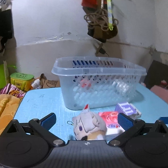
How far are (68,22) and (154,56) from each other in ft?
3.99

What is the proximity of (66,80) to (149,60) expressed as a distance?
1372mm

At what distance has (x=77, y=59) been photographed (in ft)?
1.22

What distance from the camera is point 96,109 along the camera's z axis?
277 millimetres

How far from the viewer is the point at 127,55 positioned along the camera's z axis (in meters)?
1.06

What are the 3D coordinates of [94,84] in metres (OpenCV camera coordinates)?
(0.025, 0.000, 0.239)

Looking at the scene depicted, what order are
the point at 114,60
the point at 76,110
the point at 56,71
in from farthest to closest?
the point at 114,60 > the point at 76,110 > the point at 56,71

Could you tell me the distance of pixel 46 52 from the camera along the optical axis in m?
0.93

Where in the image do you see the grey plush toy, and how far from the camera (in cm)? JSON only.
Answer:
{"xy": [89, 124], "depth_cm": 14.9}

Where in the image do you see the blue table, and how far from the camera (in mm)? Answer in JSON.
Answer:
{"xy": [41, 103], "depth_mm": 295}

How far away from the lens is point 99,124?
14.9 centimetres

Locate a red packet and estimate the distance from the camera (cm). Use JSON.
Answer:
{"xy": [86, 84], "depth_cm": 23.5}

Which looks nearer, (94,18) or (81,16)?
(94,18)

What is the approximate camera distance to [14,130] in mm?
71

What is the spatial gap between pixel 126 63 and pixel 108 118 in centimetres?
25.7

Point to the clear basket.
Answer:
(98, 82)

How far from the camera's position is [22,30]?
0.77 meters

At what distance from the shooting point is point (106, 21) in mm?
651

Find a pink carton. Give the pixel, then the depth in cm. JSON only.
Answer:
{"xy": [112, 121], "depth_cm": 19.6}

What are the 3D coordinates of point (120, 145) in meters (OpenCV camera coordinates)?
(0.025, 0.041, 0.052)

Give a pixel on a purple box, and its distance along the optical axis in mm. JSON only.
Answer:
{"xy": [127, 110], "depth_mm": 212}

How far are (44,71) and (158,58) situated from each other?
4.885 ft

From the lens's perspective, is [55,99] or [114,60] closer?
[55,99]
